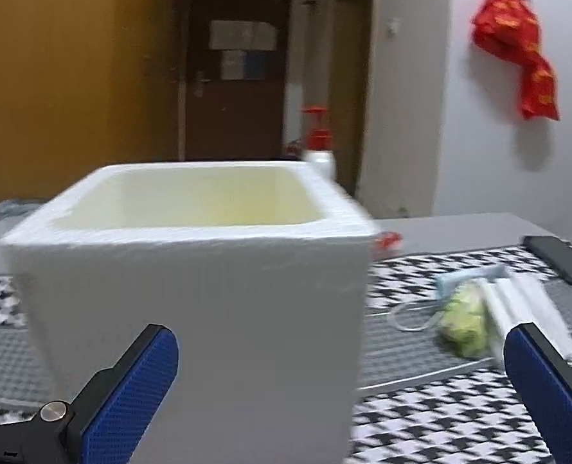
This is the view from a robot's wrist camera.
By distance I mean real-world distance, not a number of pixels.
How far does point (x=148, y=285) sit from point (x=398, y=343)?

10.5 inches

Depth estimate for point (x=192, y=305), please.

6.5 inches

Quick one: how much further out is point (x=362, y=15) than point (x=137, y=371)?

88.6 inches

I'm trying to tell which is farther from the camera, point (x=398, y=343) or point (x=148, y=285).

point (x=398, y=343)

